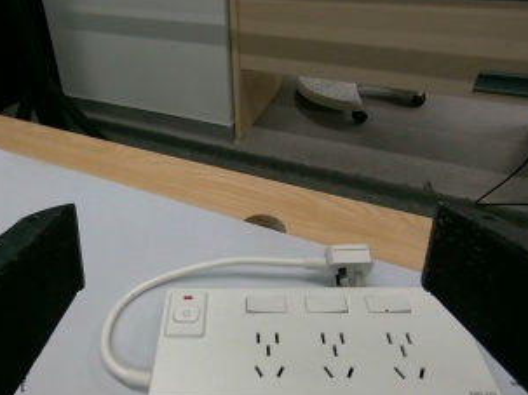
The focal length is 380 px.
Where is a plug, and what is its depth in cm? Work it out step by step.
Location: (349, 258)
Edges: (326, 265), (372, 265)
Size in pixels = 372 − 326 = 46 px
Actual size ≈ 3.6 cm
Distance = focal length × actual size ÷ size in pixels = 380 × 3.6 ÷ 46 = 29.7 cm
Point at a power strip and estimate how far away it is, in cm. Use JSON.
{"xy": [351, 343], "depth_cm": 25.4}
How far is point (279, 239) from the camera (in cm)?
36.5
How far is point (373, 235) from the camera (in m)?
0.390
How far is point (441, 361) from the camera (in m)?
0.241
